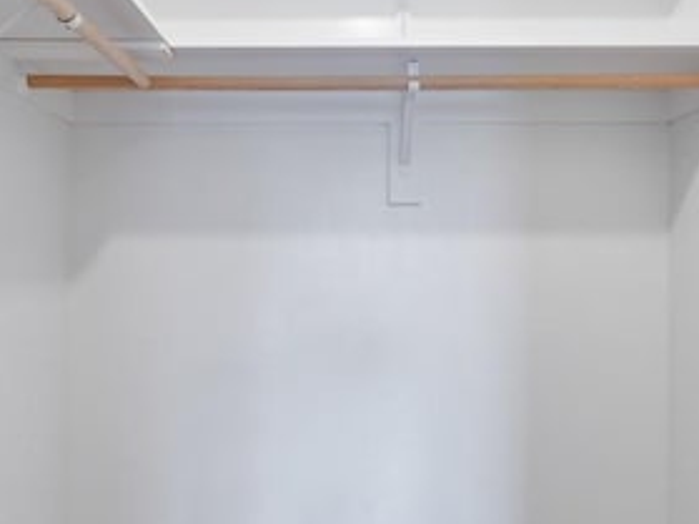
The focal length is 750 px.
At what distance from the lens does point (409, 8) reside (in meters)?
2.13

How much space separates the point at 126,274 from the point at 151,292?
0.09 meters

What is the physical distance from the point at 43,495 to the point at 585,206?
5.55ft

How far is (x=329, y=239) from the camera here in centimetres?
218

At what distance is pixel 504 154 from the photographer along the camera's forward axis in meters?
2.16

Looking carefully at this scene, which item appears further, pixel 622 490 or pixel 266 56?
pixel 622 490

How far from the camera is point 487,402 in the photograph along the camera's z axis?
218 cm

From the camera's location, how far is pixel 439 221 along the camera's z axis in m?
2.17

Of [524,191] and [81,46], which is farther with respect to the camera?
[524,191]

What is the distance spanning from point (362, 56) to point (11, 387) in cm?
116

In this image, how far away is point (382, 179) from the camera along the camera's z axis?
2164mm

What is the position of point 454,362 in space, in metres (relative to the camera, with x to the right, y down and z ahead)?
(0.30, 0.29, 2.18)

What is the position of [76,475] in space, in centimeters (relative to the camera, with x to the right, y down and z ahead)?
(-79, 62, 217)

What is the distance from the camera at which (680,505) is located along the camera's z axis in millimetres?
2057

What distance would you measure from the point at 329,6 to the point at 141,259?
902mm

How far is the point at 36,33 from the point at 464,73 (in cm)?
104

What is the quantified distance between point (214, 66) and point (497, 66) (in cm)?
72

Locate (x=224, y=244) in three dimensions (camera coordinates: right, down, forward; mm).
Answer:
(-364, -50, 2175)

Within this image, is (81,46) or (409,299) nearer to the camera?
(81,46)

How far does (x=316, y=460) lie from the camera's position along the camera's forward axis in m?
2.18

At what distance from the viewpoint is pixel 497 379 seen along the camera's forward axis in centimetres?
217
